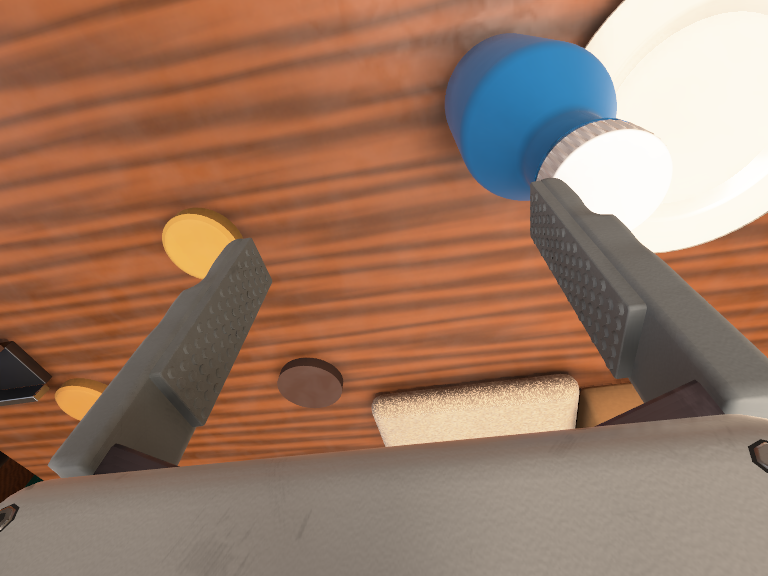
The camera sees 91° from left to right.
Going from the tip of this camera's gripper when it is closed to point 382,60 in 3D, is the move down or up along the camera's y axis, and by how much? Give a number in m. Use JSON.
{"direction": "up", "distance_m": 0.175}

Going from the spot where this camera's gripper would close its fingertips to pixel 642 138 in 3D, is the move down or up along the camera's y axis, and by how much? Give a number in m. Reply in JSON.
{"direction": "up", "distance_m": 0.038}

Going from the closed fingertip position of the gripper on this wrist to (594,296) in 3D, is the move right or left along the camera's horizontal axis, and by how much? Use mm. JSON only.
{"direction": "right", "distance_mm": 49}

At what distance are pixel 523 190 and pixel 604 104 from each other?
5.7 cm

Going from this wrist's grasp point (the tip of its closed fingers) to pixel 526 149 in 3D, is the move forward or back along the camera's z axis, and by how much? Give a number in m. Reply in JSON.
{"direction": "forward", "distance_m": 0.050}

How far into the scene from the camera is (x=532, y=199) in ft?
0.424

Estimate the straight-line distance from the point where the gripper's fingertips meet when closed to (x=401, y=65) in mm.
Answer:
248

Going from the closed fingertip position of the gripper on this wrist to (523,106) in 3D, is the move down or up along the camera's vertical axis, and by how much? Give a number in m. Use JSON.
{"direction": "up", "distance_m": 0.077}

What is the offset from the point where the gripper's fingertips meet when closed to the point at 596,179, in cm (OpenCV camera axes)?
(8.6, -2.5, 1.0)

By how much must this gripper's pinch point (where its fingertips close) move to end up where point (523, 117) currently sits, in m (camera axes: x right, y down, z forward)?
(0.072, -0.071, 0.054)

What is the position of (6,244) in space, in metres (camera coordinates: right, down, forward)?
(-0.448, -0.052, 0.446)

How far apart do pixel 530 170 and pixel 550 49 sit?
7.9cm

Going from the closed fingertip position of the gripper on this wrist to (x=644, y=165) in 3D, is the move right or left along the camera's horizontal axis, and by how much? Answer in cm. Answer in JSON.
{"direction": "right", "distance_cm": 10.3}

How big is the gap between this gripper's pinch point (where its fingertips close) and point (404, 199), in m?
0.261

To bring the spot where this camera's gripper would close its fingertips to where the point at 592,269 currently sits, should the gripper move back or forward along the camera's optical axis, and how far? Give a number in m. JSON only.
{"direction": "back", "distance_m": 0.056}

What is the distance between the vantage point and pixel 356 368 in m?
0.552

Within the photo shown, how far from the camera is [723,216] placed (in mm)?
376

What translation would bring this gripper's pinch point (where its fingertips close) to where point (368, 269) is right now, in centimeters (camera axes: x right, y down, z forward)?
(-2.0, -0.2, 30.4)

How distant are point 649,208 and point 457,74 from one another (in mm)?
198

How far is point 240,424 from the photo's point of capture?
0.646 meters
